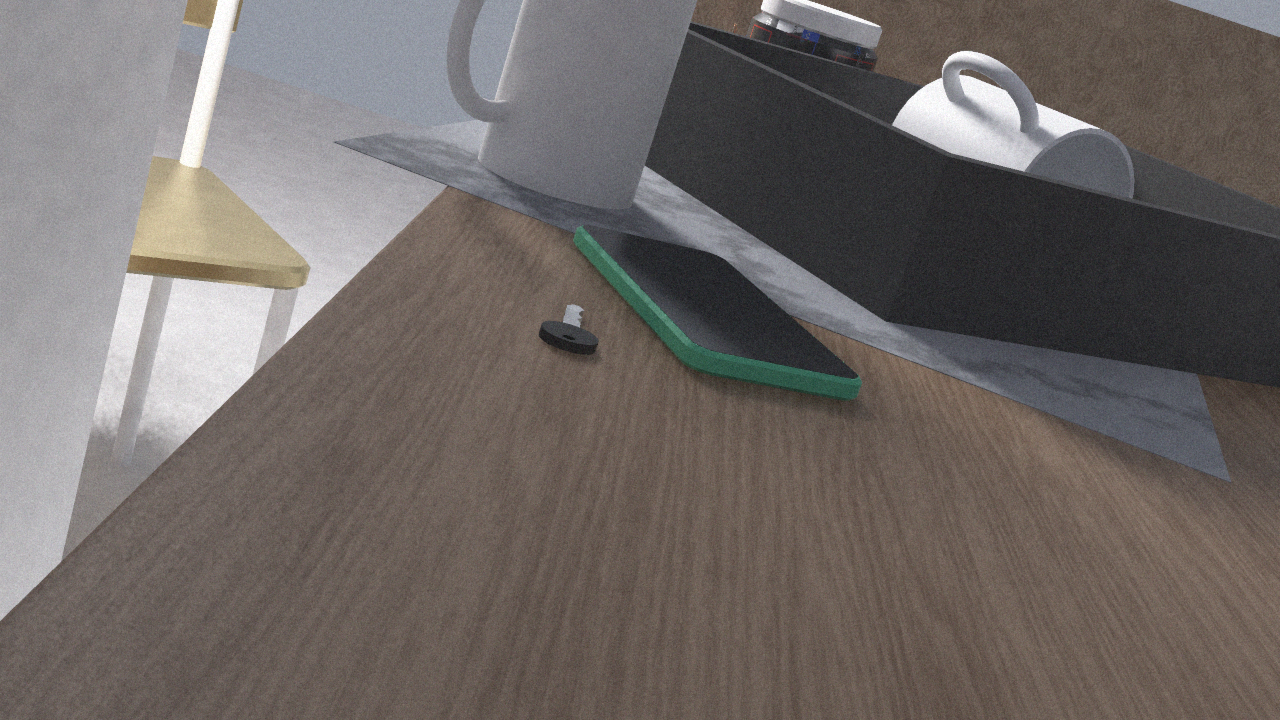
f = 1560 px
**The phone at (715, 315) is it farther from camera than point (937, 138)? Write 1 for yes and 0 for no.**
0

**Which of the key at (569, 333) and point (503, 140) is at the front, depth-wise?**
the key at (569, 333)

**Does point (88, 654) lie beyond 0.4 metres of the camera? Write 1 for yes and 0 for no.**
0

**If you stretched a string from the phone at (715, 315) straight to the key at (569, 333), how long would it be? Roughly is fine.**
0.08 metres

**Point (653, 321) is how far from the camera? Roughly is fine.**
0.54 metres

**In three-dimensional space, how far apart are point (937, 138) and point (88, 654)? Roughly is fine.**
0.71 metres

**How far is point (1134, 258) from where the picture was taken? Roughly is fine.**
0.73 metres

